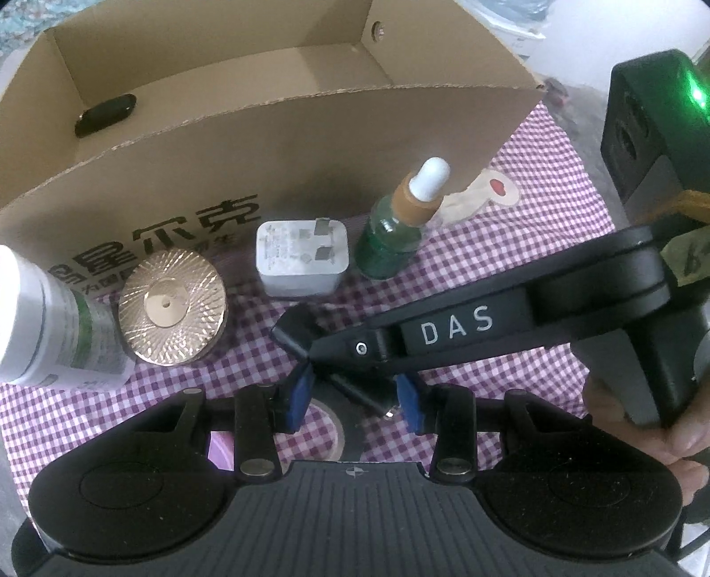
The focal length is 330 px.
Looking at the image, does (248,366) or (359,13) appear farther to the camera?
(359,13)

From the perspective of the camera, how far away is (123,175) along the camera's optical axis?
0.301 feet

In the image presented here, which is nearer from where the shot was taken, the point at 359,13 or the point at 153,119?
the point at 153,119

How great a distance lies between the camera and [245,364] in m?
0.18

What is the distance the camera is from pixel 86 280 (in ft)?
0.45

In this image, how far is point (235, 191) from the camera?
5.36 inches

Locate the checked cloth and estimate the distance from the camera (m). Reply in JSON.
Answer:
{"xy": [510, 231], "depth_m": 0.229}

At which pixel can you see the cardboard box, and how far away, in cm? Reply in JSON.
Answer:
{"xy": [284, 151], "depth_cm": 12.5}

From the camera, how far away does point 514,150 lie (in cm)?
26.7

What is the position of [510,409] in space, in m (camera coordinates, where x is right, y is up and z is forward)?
(0.044, -0.033, 0.085)

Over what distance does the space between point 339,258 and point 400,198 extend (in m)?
0.04

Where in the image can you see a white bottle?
[39,320]

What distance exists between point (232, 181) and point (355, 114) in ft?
0.19

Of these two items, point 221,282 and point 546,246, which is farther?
point 546,246

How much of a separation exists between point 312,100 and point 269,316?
0.12 m

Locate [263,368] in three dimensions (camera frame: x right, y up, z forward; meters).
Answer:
(-0.052, -0.042, 0.178)

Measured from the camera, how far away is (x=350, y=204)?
0.20 metres

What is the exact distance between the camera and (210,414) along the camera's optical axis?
0.09 metres

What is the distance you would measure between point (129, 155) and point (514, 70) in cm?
20.7

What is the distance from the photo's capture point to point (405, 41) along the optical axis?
9.16 inches

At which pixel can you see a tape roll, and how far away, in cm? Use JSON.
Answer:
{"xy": [350, 432], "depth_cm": 17.5}
